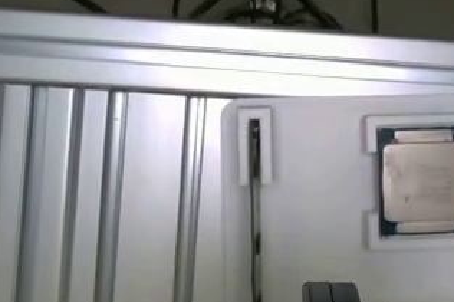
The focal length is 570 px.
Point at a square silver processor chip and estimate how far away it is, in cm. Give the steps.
Position in the image: (425, 174)
Endpoints: (425, 138), (425, 232)
Size in pixels = 232 - 138 = 94 px
True size: about 4.5 cm
Depth = focal length * true size / size in pixels = 570 * 4.5 / 94 = 27.3 cm
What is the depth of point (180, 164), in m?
0.290
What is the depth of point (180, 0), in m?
1.136
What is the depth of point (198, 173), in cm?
29.0
